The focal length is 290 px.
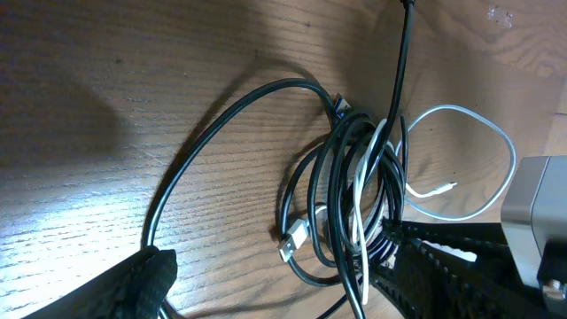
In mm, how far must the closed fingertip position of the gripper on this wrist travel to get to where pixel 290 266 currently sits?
111

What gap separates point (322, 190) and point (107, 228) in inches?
5.20

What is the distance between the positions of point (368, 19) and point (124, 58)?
154mm

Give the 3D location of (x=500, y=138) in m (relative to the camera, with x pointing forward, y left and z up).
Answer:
(0.449, -0.338, 0.034)

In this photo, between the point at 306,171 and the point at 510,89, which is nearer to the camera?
the point at 306,171

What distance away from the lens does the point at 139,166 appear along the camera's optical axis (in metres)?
0.12

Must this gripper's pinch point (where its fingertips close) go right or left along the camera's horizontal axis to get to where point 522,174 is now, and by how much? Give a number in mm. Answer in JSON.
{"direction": "right", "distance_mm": 96}

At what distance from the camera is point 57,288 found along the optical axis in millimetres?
116

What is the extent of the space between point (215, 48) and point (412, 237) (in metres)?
0.17

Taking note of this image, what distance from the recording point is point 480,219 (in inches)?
19.08

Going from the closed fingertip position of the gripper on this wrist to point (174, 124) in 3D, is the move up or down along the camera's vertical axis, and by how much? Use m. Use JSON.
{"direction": "up", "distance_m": 0.050}

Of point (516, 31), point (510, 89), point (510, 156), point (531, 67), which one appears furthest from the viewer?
point (510, 156)

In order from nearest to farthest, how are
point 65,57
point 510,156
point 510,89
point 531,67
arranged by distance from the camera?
point 65,57 → point 510,89 → point 531,67 → point 510,156

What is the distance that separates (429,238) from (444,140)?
0.582 feet

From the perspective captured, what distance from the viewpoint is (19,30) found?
0.09 m

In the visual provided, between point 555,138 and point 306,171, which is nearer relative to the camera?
point 306,171

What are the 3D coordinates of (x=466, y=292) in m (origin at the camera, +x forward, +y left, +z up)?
(0.064, -0.041, -0.030)

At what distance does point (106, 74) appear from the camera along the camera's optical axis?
0.11m

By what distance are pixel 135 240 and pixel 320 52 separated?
14.2 cm

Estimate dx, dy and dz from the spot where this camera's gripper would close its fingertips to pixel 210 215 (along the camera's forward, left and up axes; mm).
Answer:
(58, 39, 4)

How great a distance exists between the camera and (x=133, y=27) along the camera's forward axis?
110mm

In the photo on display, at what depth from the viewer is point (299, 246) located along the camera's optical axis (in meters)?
0.21

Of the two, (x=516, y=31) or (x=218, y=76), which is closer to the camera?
(x=218, y=76)

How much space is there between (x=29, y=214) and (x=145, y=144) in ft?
0.15

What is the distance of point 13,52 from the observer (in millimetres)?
92

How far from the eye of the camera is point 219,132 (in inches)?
5.70

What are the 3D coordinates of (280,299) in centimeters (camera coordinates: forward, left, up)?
(20.7, 0.4, -10.1)
